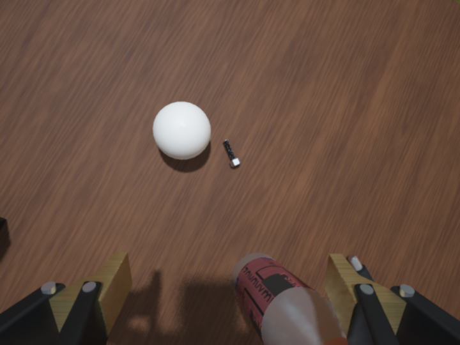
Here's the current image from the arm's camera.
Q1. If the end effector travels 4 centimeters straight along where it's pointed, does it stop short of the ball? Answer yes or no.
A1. Yes.

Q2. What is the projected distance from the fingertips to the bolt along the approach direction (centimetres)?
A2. 11.2

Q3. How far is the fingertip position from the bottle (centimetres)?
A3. 4.5

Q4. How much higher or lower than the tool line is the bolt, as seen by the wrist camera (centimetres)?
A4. up by 1.6

